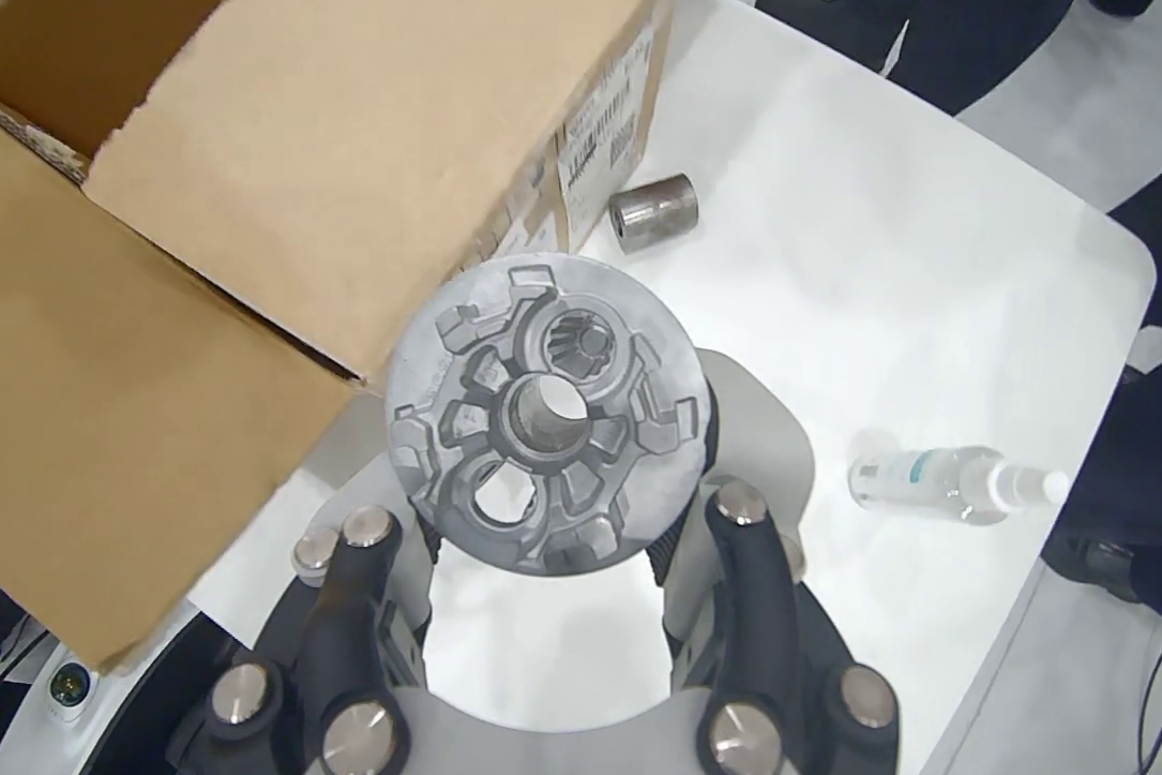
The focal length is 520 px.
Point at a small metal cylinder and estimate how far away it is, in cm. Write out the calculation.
Position in the image: (651, 217)
Opposite edges: (612, 227), (697, 198)
Size in the image = √((697 − 612)² + (227 − 198)²) = 90 px
Actual size ≈ 5.9 cm
Distance = focal length × actual size / size in the image = 520 × 5.9 / 90 = 34.1 cm
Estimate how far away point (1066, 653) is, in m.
0.821
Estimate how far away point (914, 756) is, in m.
0.307
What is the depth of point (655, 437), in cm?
9.1
